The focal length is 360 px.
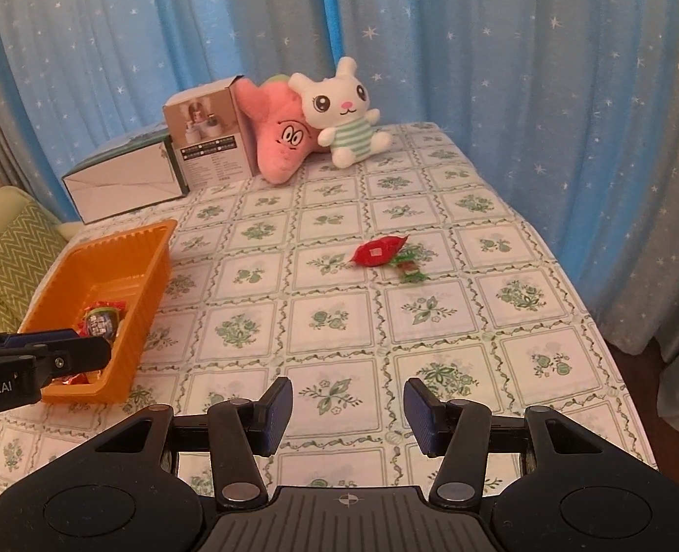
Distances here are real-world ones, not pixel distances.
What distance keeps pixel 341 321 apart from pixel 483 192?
29.6cm

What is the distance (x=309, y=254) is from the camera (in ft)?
1.50

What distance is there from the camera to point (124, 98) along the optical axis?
852 mm

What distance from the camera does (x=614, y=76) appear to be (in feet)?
1.89

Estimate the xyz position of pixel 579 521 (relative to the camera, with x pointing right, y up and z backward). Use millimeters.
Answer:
(39, -39, -40)

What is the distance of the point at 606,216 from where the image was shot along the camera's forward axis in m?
0.85

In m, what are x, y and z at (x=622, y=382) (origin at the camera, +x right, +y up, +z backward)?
(0.257, -0.093, -0.250)

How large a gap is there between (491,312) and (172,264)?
1.380ft

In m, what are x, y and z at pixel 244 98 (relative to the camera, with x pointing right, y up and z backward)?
(-0.166, 0.310, -0.573)

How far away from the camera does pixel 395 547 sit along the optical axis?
0.138 ft

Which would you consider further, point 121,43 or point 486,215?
point 121,43

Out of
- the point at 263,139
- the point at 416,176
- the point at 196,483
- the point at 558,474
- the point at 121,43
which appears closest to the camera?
the point at 558,474

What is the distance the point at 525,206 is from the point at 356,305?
71.5cm

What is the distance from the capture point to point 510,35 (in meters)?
0.61

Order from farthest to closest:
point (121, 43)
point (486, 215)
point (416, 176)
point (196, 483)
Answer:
point (121, 43), point (416, 176), point (486, 215), point (196, 483)

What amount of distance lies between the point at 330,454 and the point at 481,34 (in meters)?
0.82

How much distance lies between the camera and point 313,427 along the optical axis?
0.933ft

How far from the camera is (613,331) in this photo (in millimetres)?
1024

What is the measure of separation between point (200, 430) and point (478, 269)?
1.204ft

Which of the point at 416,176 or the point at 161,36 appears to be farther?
the point at 161,36

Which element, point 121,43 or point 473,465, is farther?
point 121,43

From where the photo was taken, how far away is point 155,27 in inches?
28.29

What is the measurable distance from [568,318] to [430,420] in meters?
0.31
